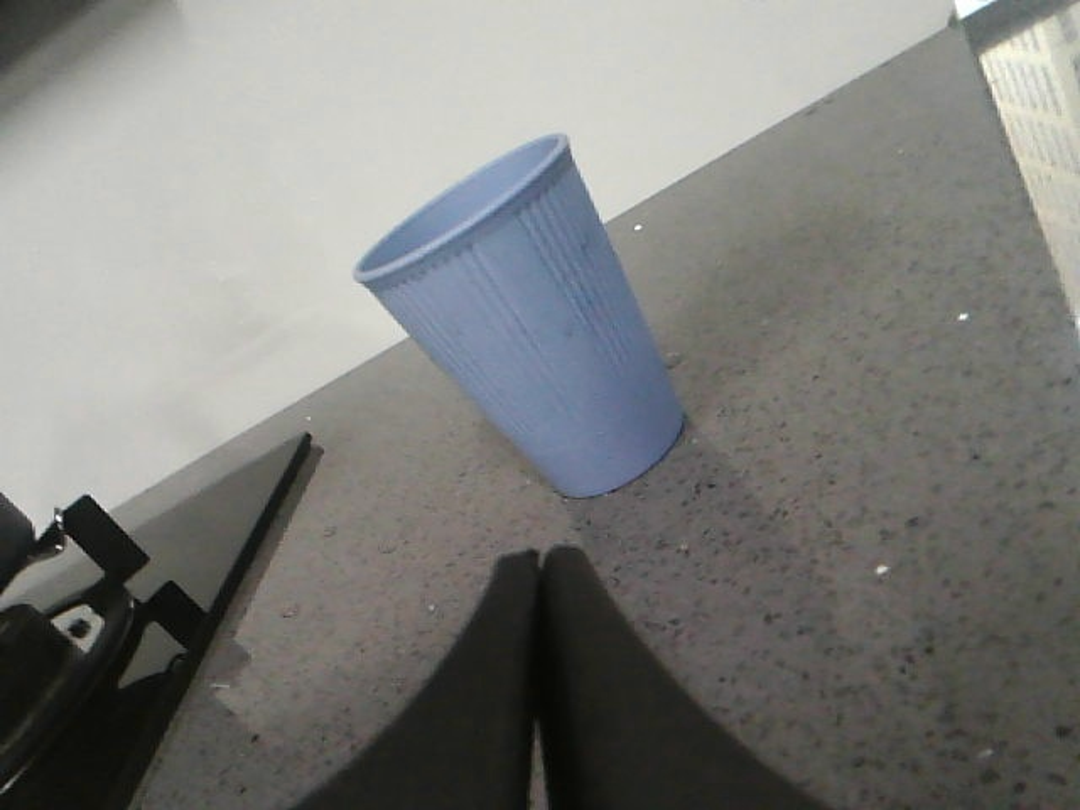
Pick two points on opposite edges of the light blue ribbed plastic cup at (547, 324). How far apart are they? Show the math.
Physical span ≈ 12.4 cm
Edge pixels: (447, 191), (652, 463)
Span in pixels = sqrt((652 - 447)^2 + (463 - 191)^2) = 341 px
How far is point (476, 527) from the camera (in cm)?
31.7
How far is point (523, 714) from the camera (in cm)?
7.5
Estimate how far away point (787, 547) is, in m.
0.216
